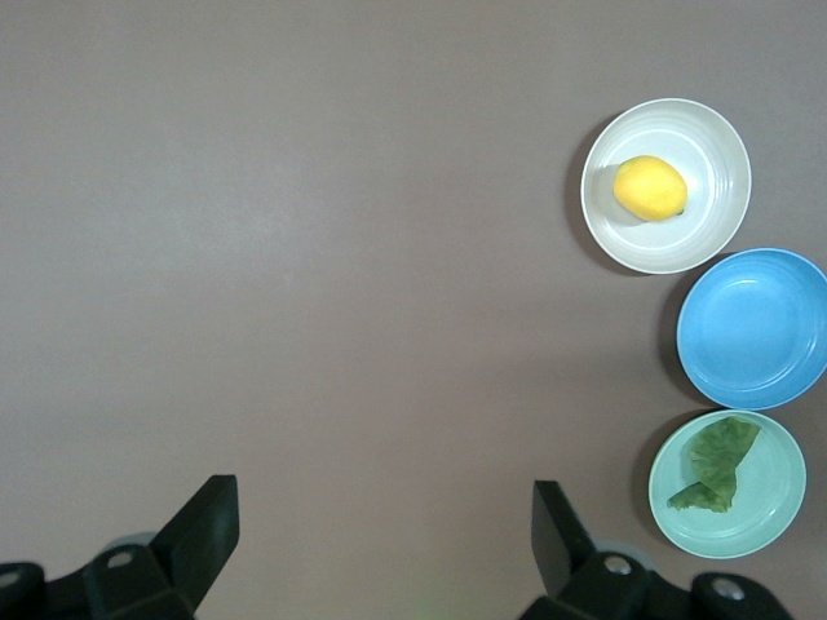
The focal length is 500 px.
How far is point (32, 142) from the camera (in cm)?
57.7
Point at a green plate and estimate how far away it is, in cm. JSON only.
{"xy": [774, 510], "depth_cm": 64.4}
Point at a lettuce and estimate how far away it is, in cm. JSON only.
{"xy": [713, 464], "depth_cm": 62.8}
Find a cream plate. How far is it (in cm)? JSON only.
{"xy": [716, 227], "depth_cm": 58.5}
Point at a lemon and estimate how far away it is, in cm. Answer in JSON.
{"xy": [648, 189], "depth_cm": 53.3}
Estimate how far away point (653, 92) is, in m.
0.581
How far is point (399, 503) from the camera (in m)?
0.643
